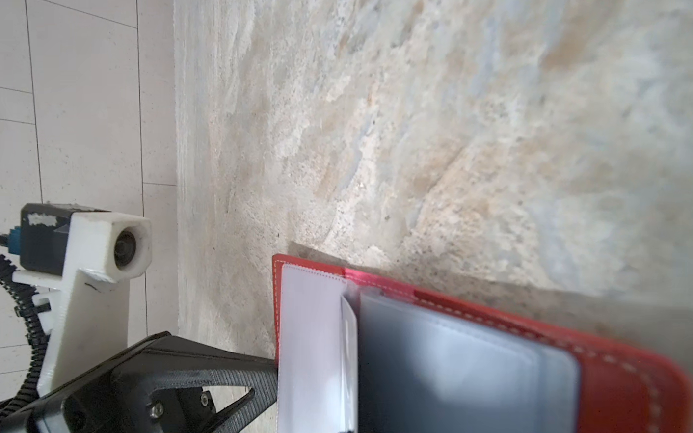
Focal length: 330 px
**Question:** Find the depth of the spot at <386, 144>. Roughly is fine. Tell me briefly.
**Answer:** Depth: 11 cm.

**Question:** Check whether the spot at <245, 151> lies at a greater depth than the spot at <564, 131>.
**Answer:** Yes

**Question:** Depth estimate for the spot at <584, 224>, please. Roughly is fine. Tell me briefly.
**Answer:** The camera is 6 cm from the spot at <584, 224>.

